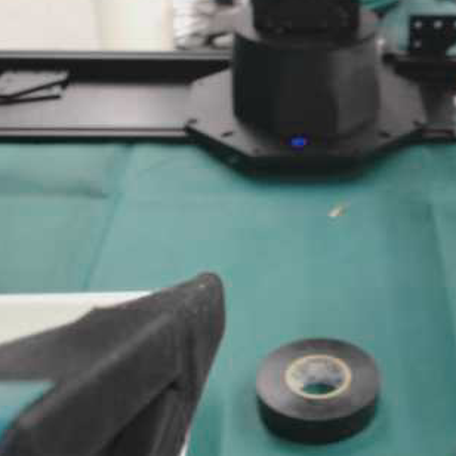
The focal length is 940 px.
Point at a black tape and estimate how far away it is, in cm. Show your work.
Pixel: (317, 385)
Edge pixels: (256, 391), (378, 391)
Span in the image = 378 - 256 = 122 px
Actual span ≈ 6.7 cm
Distance = focal length × actual span / span in the image = 940 × 6.7 / 122 = 51.6 cm
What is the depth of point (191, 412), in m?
0.153
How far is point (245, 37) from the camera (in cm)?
75.3
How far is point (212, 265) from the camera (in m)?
0.655
